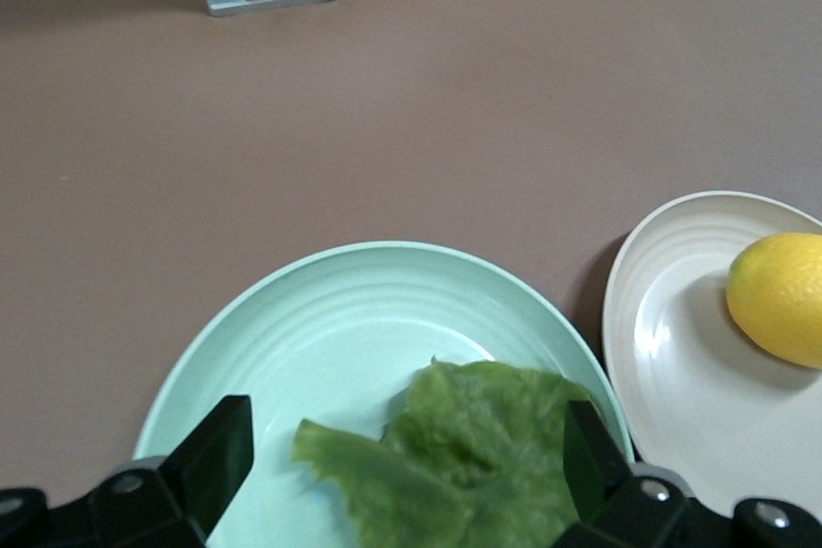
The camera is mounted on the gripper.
Query: what's the forward distance to the lemon at (802, 288) from the fingertips along the tool axis
[A] 176 mm
[B] 84 mm
Result: [B]
Query: Hey, is the hand aimed at the lettuce at (463, 471) to within about 20 mm?
[A] Yes
[B] No
Result: [B]
Query: Left or right: where is the mint green plate at (330, 336) relative to the jaws?
[A] right
[B] left
Result: [B]
Query: I need to line up with the lemon at (802, 288). How far sideways?
[A] left by 178 mm
[B] right by 178 mm
Result: [B]
Query: What's the camera's distance to the lettuce at (463, 471)?
[A] 989 mm
[B] 466 mm
[C] 220 mm
Result: [C]
Query: remaining fingertip advance to the mint green plate at (330, 336)?
[A] 77 mm
[B] 53 mm
Result: [A]
Query: How much higher or lower than the tool line is the mint green plate at (330, 336), as seen by the wrist camera? A rough figure will do.
Result: Up by 5 mm.
